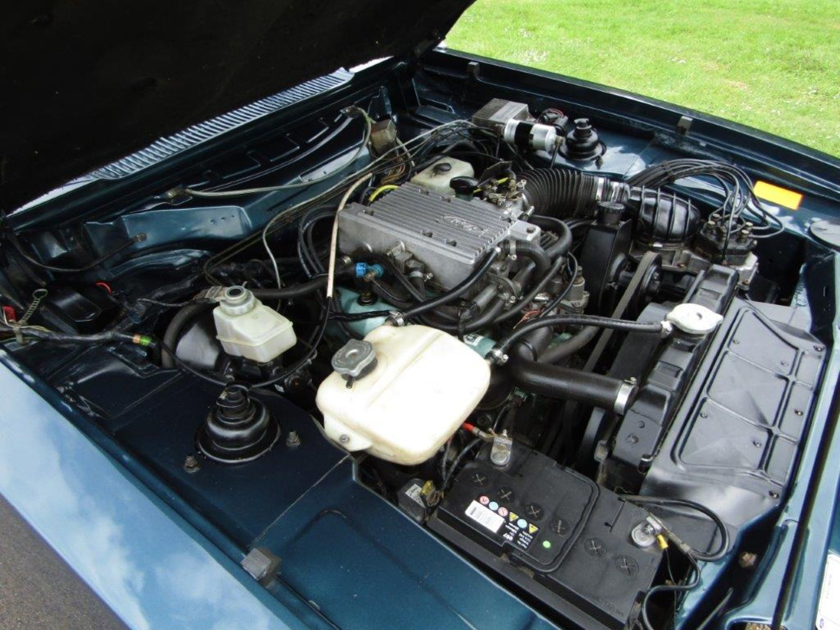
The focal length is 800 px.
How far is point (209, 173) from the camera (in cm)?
140.7
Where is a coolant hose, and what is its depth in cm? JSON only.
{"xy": [579, 322], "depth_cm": 121.2}
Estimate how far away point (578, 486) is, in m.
1.048
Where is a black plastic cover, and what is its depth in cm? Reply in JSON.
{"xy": [743, 416], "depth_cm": 113.1}
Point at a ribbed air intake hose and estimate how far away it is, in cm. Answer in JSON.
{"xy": [600, 188], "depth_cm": 147.6}
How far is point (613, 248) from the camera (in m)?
1.407
